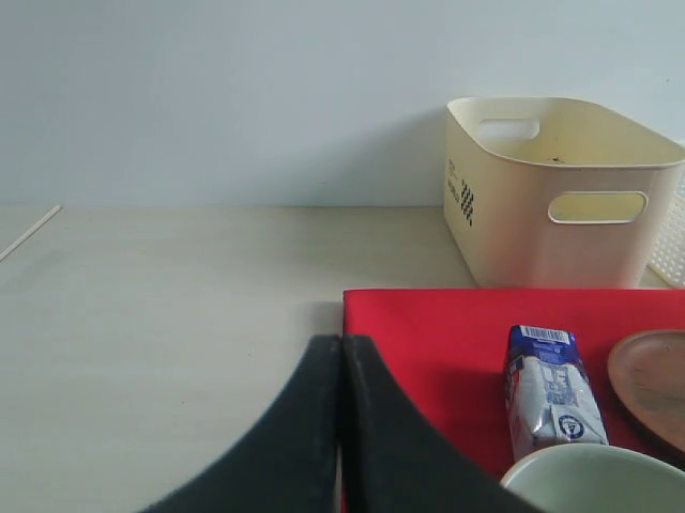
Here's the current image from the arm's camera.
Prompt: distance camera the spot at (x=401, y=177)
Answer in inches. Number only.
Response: 26.4

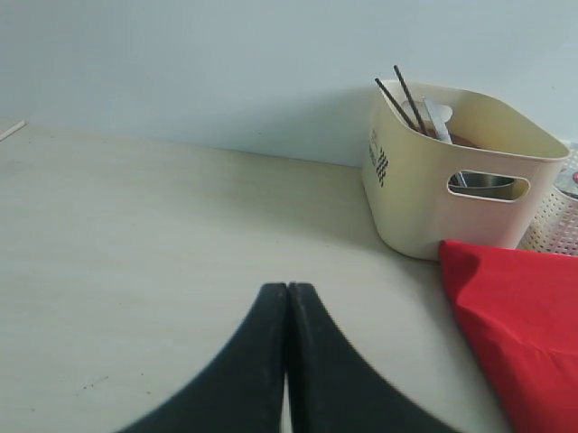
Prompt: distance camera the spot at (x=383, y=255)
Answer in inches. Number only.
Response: 19.6

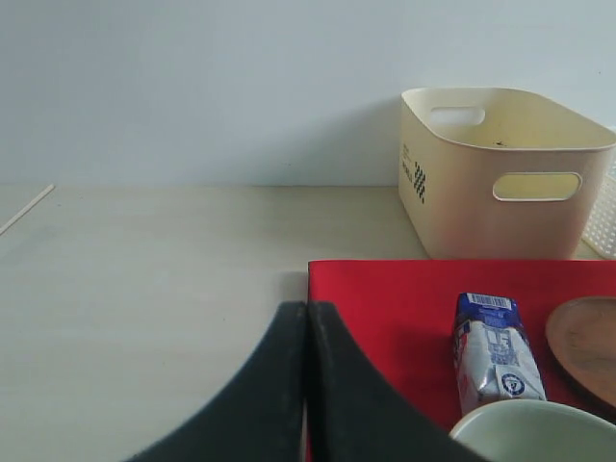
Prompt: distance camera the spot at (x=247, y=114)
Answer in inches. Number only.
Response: 25.2

